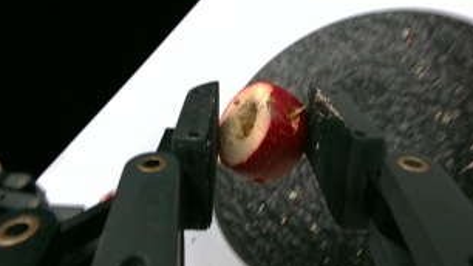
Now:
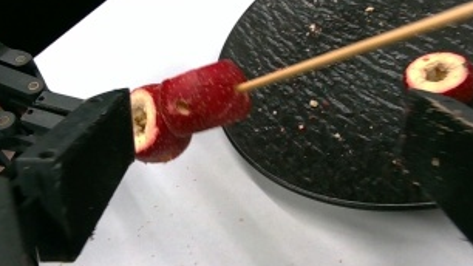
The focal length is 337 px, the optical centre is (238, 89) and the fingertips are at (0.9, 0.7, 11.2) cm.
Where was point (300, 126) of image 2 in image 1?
[283, 219]
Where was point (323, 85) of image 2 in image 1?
[302, 175]
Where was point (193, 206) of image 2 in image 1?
out of view
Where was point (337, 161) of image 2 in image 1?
[314, 254]
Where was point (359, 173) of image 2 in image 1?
[332, 265]
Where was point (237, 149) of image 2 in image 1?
[234, 248]
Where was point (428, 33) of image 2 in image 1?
[385, 117]
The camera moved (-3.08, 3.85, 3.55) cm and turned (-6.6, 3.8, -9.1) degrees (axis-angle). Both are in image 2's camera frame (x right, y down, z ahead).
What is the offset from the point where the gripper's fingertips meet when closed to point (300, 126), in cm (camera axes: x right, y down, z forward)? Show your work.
Same point in image 1: (283, 219)
Lens distortion: small
Corrected for the turn = (283, 219) rotated by (6.6, -3.8, 9.1) degrees = (242, 179)
Parallax in x = 242 - 300 = -58 px
Pixels from centre = 242 - 238 = 4 px
Depth = (focal length * move right - pixels from centre * move ahead) / parallax = (337 * (-3.08) - 4 * 3.55) / (-58) = (-1037.96 - 14.2) / (-58) = -1052.16 / (-58) = 18.1 cm
Right of the camera = (x - centre x) * depth / focal length = (300 - 238) * 18.1 / 337 = 3.3 cm
Down from the camera = (y - centre y) * depth / focal length = (126 - 89) * 18.1 / 337 = 2.0 cm
Offset = (right, down, depth) - fingertips = (3.3, 2.0, 18.1) - (0.9, 0.7, 11.2) = (2.4, 1.3, 6.9) cm
Is that point where the fingertips would close? no
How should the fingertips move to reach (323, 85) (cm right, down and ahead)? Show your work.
Same point in image 1: (302, 175)
Lens distortion: small
Corrected for the turn = (302, 175) rotated by (6.6, -3.8, 9.1) degrees = (267, 141)
Parallax in x = 267 - 323 = -56 px
Pixels from centre = 267 - 238 = 29 px
Depth = (focal length * move right - pixels from centre * move ahead) / parallax = (337 * (-3.08) - 29 * 3.55) / (-56) = (-1037.96 - 102.95) / (-56) = -1140.91 / (-56) = 20.4 cm
Right of the camera = (x - centre x) * depth / focal length = (323 - 238) * 20.4 / 337 = 5.1 cm
Down from the camera = (y - centre y) * depth / focal length = (85 - 89) * 20.4 / 337 = -0.2 cm
Offset = (right, down, depth) - fingertips = (5.1, -0.2, 20.4) - (0.9, 0.7, 11.2) = (4.2, -0.9, 9.2) cm
Is that point where the fingertips would close? no
